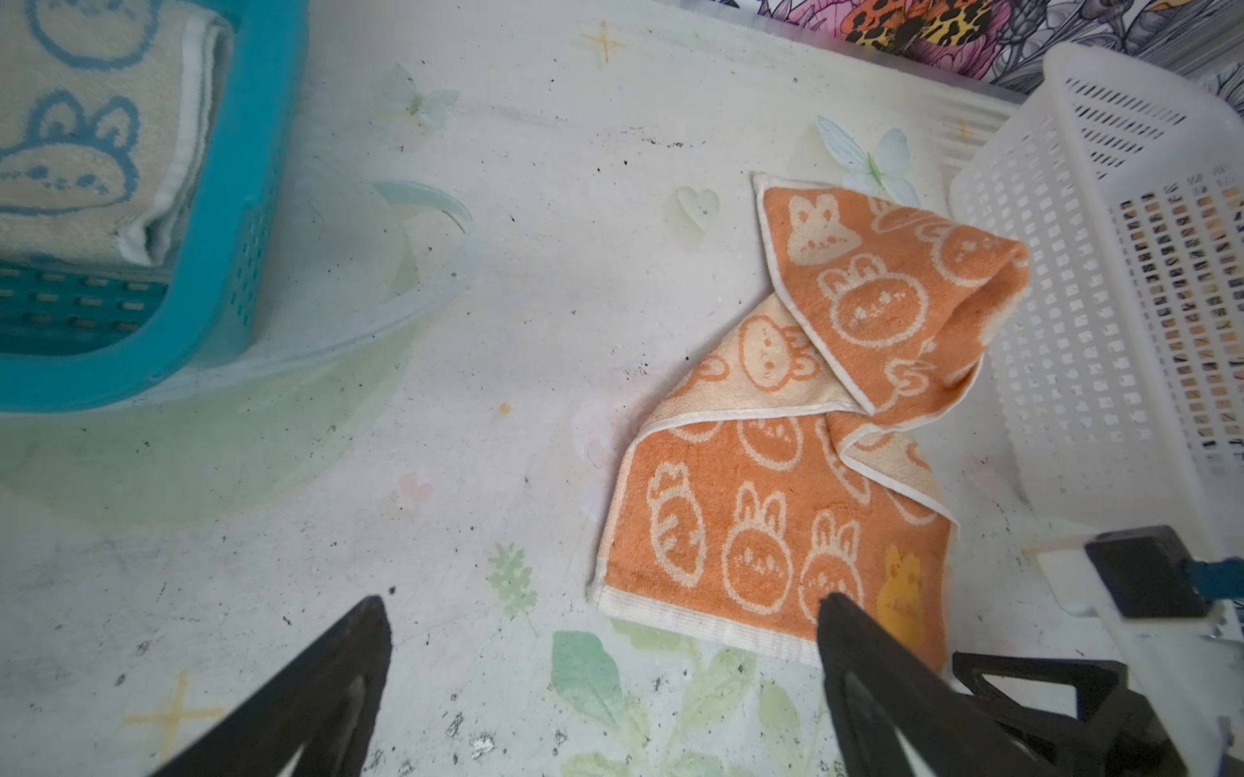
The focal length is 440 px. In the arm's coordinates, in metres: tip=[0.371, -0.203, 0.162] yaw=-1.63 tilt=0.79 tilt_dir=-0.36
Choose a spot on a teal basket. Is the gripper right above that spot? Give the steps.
Teal basket: pixel (235, 269)
Going straight down, the gripper lands at: (520, 559)
Offset right in the image: about -0.100 m
Offset up in the image: about 0.088 m
Image right, in the arm's axes = (cos(yaw), sin(yaw)) = (cos(-1.63), sin(-1.63)) = (-0.059, -0.998)
Image up, in the arm's axes = (-sin(yaw), cos(yaw)) = (0.998, -0.059)
Move = offset right * image right + offset up * image up = -0.100 * (-0.059, -0.998) + 0.088 * (0.998, -0.059) = (0.094, 0.095) m
Target = tip + move = (0.371, -0.203) + (0.094, 0.095) = (0.465, -0.108) m
Length of the move = sqrt(0.094^2 + 0.095^2) = 0.134 m
Lined up (within 0.02 m)? 0.134 >= 0.02, so no
